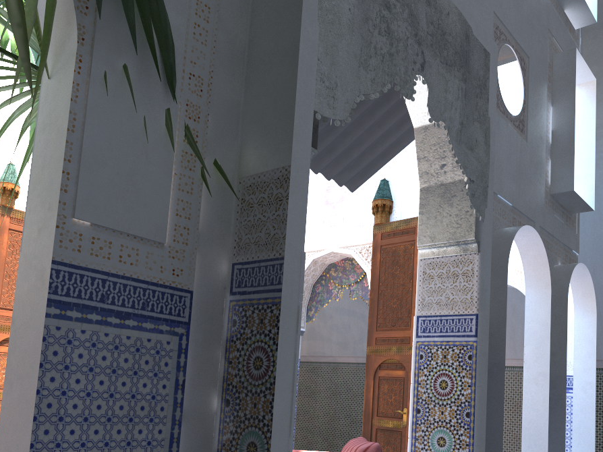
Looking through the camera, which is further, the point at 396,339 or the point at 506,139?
the point at 396,339

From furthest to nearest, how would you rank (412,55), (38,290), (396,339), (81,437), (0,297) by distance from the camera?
(0,297), (396,339), (412,55), (81,437), (38,290)

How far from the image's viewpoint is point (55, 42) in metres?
1.36

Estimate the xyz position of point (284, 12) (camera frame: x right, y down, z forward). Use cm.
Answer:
(-5, -61, 185)

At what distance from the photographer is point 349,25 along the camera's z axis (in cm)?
181

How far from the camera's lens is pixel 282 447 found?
4.55 feet

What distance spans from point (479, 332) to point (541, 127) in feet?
6.89

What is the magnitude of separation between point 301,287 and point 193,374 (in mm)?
395

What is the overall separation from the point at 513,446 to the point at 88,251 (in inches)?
248

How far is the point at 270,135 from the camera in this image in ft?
5.78

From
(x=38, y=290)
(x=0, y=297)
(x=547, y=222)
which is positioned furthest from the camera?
(x=0, y=297)

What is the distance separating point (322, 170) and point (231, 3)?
4.94 ft

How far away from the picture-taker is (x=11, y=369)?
1184 mm

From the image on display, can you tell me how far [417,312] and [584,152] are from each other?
259cm

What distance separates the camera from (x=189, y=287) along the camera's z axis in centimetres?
160

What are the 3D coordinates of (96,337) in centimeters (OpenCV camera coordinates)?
(-49, 26, 137)

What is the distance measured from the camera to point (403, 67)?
205 centimetres

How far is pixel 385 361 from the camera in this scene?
5.08m

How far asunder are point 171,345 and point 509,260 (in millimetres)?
3748

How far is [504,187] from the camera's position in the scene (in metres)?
3.37

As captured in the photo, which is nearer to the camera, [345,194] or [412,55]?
[412,55]

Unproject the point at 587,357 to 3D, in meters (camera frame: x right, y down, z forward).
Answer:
(2.01, 0.91, 4.05)

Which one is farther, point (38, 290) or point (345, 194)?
point (345, 194)
